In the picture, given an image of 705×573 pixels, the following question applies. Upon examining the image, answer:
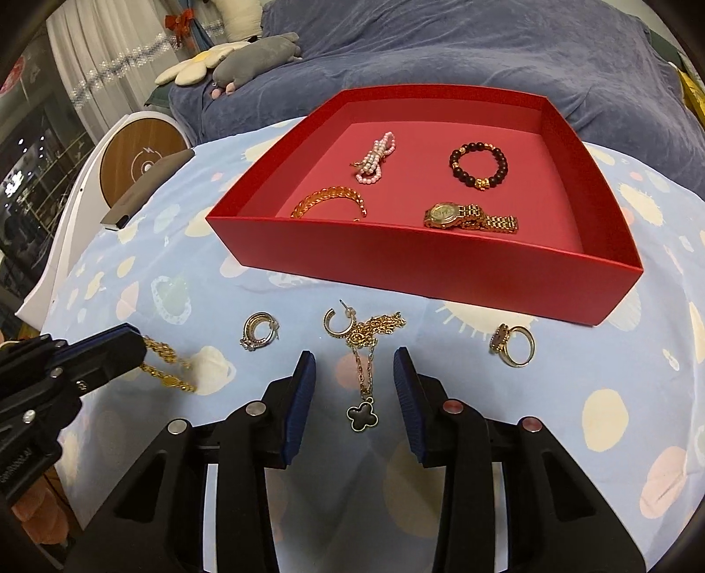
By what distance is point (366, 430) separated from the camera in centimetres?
10.9

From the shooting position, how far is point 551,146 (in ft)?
0.610

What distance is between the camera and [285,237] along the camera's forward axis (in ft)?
0.454

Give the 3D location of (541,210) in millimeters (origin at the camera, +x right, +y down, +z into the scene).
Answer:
(136, -54, 155)

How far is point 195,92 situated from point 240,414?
1.348 metres

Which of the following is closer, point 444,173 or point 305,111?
point 444,173

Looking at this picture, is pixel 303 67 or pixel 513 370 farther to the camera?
pixel 303 67

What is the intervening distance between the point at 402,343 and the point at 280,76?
102.0 centimetres

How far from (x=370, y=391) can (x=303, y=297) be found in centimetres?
6.9

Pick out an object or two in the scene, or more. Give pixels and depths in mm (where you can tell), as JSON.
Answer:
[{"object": "hoop earring", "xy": [337, 323]}, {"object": "pink bead strand", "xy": [375, 159]}, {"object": "red box", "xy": [441, 265], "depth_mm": 115}, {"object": "dark bead bracelet", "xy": [478, 168]}, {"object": "gold ring", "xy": [513, 346]}, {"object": "black clover pendant", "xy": [362, 412], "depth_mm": 114}]

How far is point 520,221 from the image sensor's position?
15.4 cm

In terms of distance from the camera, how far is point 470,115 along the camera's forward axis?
23.6cm

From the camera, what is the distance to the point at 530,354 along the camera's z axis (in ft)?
0.359

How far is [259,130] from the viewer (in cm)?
36.3

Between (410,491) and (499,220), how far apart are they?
0.163 metres

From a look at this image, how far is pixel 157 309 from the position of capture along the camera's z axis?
0.605ft

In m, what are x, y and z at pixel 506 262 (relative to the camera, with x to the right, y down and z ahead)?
(0.063, -0.009, 0.097)
